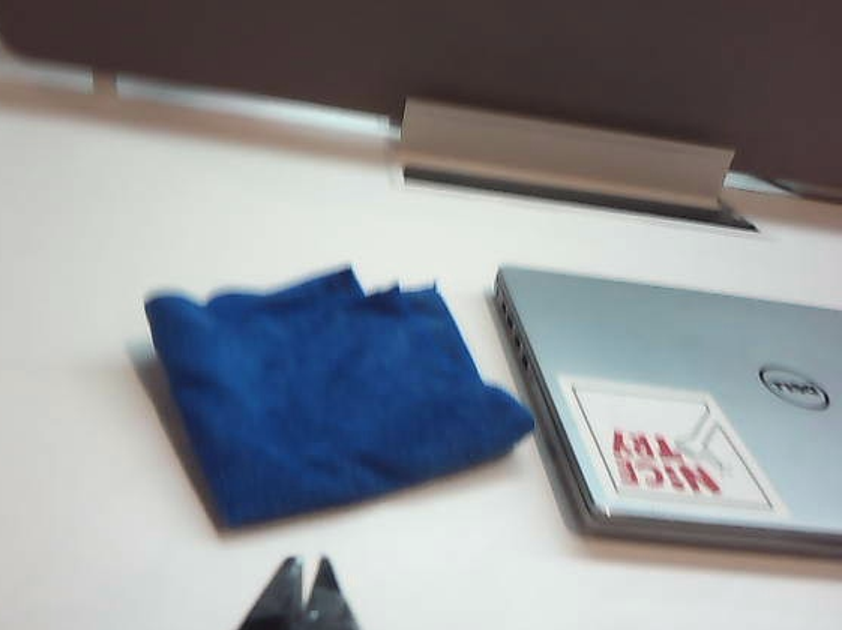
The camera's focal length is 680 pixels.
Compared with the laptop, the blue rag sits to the left in the photo.
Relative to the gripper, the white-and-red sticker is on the right.
